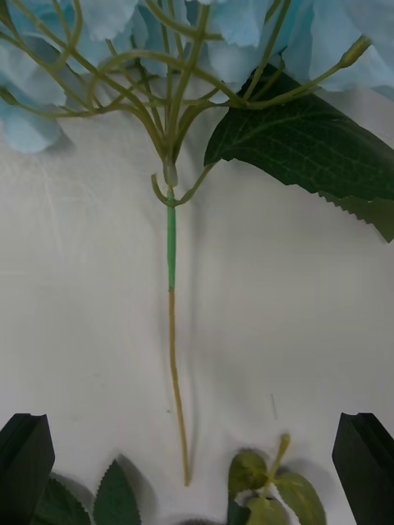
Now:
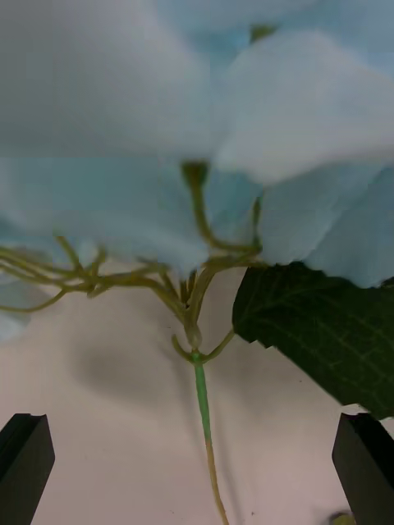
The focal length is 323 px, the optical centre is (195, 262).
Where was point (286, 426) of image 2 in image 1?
[217, 333]
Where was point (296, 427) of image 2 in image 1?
[226, 338]
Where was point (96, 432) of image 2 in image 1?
[56, 271]
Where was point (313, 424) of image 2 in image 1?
[242, 341]
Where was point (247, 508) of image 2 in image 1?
[162, 404]
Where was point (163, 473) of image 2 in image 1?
[99, 335]
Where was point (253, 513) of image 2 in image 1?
[165, 413]
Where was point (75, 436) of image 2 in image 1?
[39, 268]
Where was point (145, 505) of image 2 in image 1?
[76, 361]
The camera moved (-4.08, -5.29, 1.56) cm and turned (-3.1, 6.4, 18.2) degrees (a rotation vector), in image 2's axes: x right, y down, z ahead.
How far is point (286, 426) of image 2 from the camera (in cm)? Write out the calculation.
Same point in image 1: (217, 333)
Lens distortion: small
Corrected for the turn = (217, 333) rotated by (3.1, -6.4, -18.2) degrees = (199, 310)
Parallax in y = 310 - 426 = -116 px
Pixels from centre = 310 - 262 = 48 px
Depth = (focal length · move down - pixels from centre · move ahead) / parallax = (323 · (-5.29) - 48 · 1.56) / (-116) = (-1708.67 - 74.88) / (-116) = -1783.55 / (-116) = 15.4 cm
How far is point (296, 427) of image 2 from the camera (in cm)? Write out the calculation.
Same point in image 1: (226, 338)
Lens distortion: small
Corrected for the turn = (226, 338) rotated by (3.1, -6.4, -18.2) degrees = (209, 312)
Parallax in y = 312 - 427 = -115 px
Pixels from centre = 312 - 262 = 50 px
Depth = (focal length · move down - pixels from centre · move ahead) / parallax = (323 · (-5.29) - 50 · 1.56) / (-115) = (-1708.67 - 78) / (-115) = -1786.67 / (-115) = 15.5 cm
